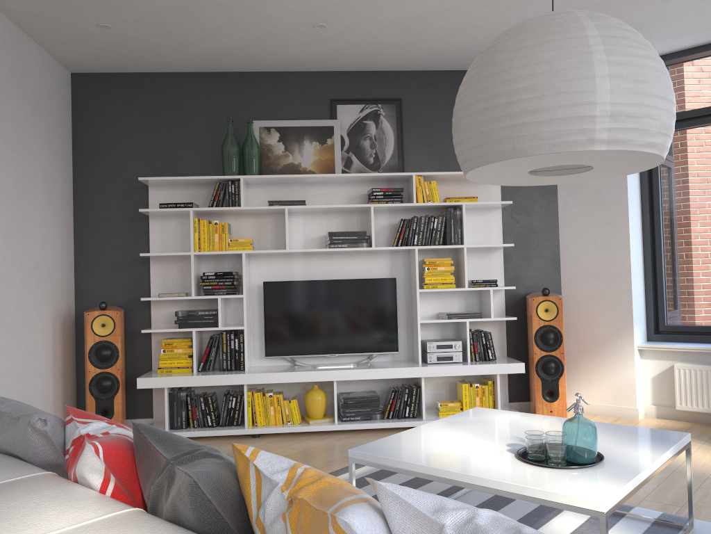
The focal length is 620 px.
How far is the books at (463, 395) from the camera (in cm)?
502.7
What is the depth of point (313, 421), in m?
4.941
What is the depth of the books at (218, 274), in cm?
501.3
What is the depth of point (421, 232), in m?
5.086
